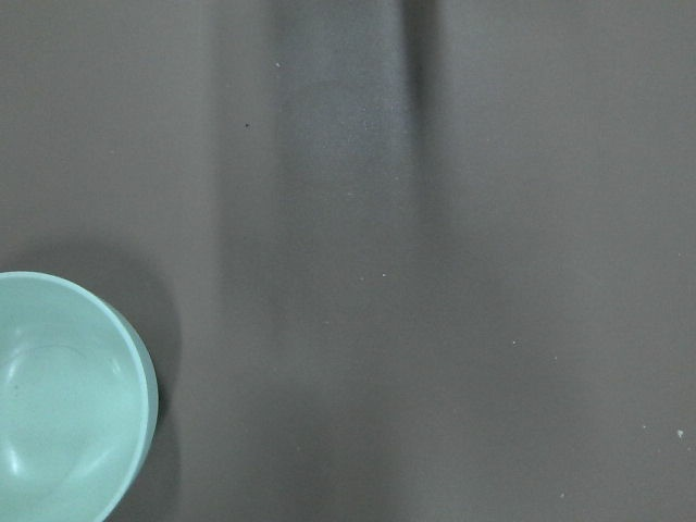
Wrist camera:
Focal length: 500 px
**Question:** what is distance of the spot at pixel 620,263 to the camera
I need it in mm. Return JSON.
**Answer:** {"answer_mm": 290}

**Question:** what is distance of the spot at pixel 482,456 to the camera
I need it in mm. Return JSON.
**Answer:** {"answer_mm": 276}

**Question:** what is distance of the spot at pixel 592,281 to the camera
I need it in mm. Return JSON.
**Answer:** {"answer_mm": 289}

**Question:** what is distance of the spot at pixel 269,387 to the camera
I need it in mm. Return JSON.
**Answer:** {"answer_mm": 286}

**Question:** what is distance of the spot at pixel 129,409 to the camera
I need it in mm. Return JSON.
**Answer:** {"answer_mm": 283}

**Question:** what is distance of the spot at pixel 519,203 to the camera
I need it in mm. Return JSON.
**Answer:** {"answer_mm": 297}

